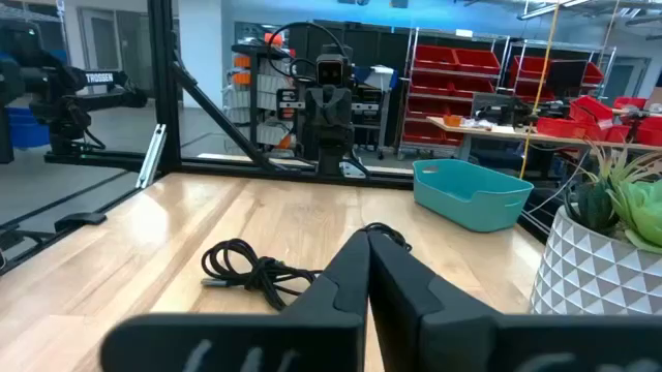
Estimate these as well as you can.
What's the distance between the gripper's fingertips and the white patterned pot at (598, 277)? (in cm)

28.3

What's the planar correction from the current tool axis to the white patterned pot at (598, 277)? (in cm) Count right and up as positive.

(21.6, -11.5)

